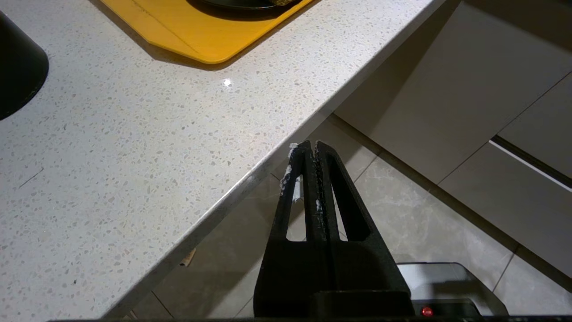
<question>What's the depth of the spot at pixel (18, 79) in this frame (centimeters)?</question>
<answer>30.1 cm or so.</answer>
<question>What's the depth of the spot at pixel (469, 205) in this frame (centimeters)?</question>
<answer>100.3 cm or so.</answer>
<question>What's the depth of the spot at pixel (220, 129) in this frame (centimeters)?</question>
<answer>29.5 cm or so.</answer>
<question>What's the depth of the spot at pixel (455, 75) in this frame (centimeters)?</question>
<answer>70.9 cm or so.</answer>
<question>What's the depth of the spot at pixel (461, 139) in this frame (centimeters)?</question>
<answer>83.1 cm or so.</answer>
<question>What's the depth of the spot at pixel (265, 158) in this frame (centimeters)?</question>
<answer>28.0 cm or so.</answer>
